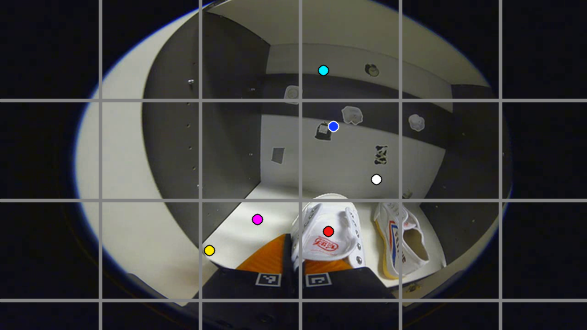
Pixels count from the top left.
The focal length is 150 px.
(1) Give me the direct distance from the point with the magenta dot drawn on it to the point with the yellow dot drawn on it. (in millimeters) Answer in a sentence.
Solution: Measured in 3D, the distance from the point with the magenta dot drawn on it to the point with the yellow dot drawn on it is 121 millimetres.
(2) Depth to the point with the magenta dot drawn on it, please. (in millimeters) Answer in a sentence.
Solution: The distance from the camera to the point with the magenta dot drawn on it is 273 millimetres.
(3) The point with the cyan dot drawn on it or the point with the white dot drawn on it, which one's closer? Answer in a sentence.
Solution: Between the point with the white dot drawn on it and the point with the cyan dot drawn on it, the one that comes first in depth is the point with the cyan dot drawn on it.
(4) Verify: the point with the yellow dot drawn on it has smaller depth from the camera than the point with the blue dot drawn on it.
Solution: Yes
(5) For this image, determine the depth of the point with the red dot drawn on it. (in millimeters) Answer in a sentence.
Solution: The point with the red dot drawn on it sits 120 millimetres from the camera.
